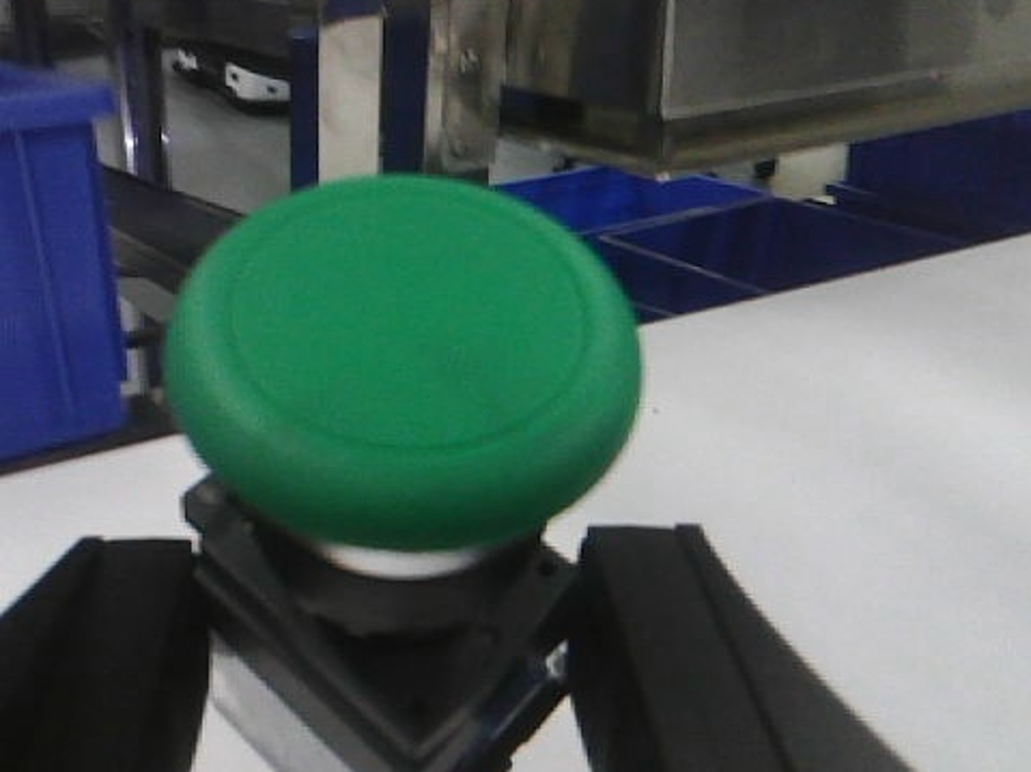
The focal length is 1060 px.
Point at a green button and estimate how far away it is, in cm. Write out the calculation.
Position in the image: (405, 370)
Edges: (168, 363), (640, 363)
Apparent size = 640 - 168 = 472 px
True size ≈ 4.0 cm
Depth = focal length · true size / apparent size = 1060 · 4.0 / 472 = 9.0 cm
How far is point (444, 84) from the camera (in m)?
0.530
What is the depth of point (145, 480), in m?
0.430
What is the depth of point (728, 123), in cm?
56.6
